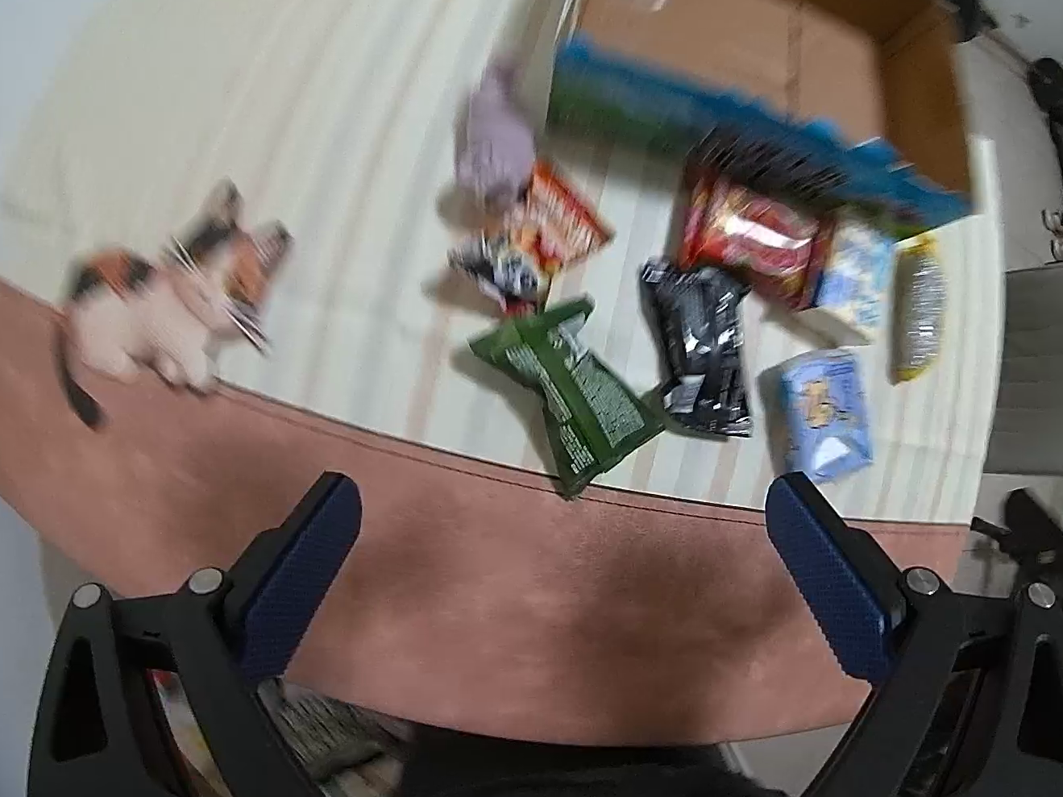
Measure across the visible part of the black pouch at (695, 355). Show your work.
Real span ≈ 10.9 cm
Opposite edges: (693, 268), (698, 436)
Span in pixels = √((698 − 693)² + (436 − 268)²) = 168 px
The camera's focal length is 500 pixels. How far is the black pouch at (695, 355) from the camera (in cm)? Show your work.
Depth = focal length × real span / span in pixels = 500 × 10.9 / 168 = 32.4 cm
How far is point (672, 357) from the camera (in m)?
0.31
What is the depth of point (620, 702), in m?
0.28
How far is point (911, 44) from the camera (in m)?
0.34
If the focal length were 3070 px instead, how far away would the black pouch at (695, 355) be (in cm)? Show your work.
Depth = focal length × real span / span in pixels = 3070 × 10.9 / 168 = 199.2 cm
